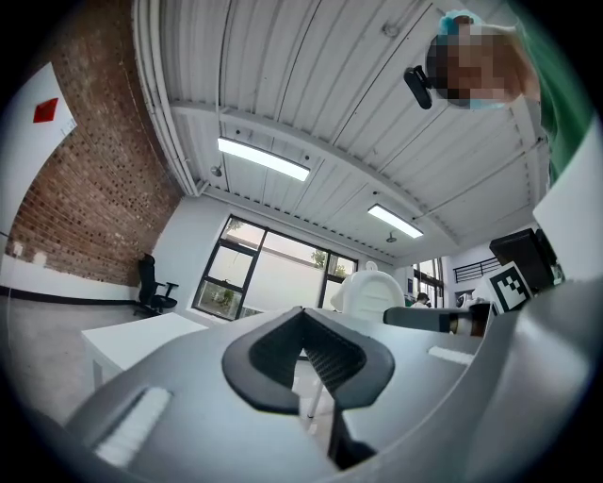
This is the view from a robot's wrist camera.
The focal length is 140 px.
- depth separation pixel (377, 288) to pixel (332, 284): 3.2 m.
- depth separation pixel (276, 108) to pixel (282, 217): 1.9 m.
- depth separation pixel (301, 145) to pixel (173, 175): 0.6 m.
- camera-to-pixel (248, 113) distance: 1.3 m.
